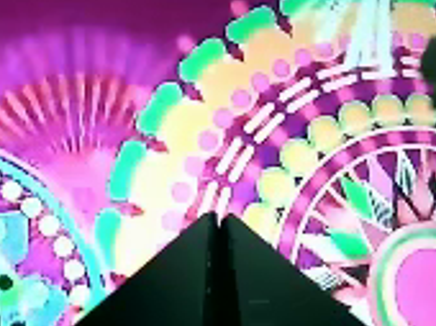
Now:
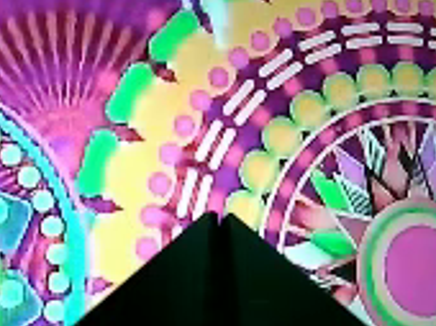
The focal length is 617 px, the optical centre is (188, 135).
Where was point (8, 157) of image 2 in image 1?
[33, 212]
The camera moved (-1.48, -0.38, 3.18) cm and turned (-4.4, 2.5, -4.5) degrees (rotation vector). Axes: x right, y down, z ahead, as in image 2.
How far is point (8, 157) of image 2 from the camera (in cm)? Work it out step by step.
Same point in image 1: (33, 212)
Lens distortion: small
Without the rotation = (33, 212) rotated by (4.4, -2.5, 4.5) degrees = (1, 151)
Parallax in x = 1 - 8 = -7 px, too small to triangulate
Depth ≈ 43.1 cm
